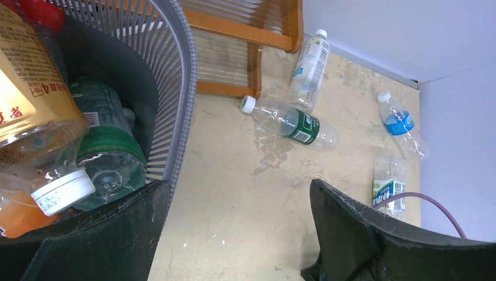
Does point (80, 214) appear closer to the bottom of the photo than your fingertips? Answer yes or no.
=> yes
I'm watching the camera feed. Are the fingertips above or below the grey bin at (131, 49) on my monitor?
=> below
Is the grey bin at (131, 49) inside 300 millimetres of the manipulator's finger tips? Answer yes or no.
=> yes
